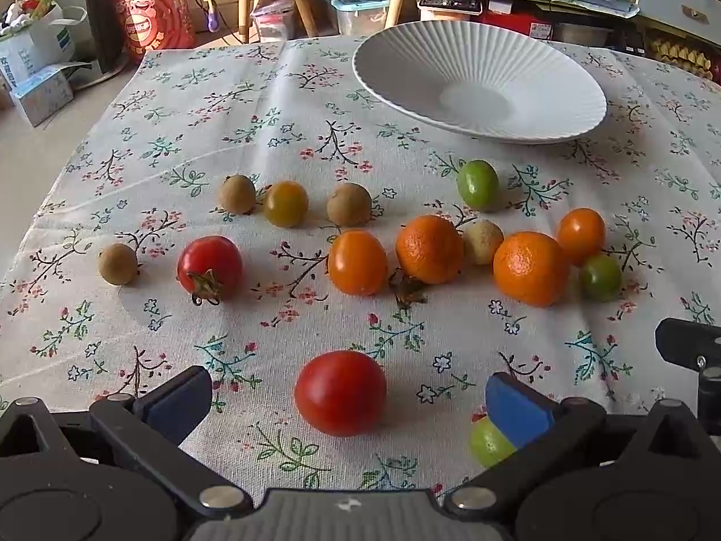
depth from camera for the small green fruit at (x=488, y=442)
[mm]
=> Looks like 160 millimetres.
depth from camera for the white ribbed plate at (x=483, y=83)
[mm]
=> Looks like 344 millimetres.
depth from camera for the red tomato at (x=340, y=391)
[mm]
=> Looks like 168 millimetres.
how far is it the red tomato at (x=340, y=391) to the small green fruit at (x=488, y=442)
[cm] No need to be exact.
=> Estimated: 7 centimetres.
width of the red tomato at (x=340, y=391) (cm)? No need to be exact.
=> Probably around 4 centimetres.
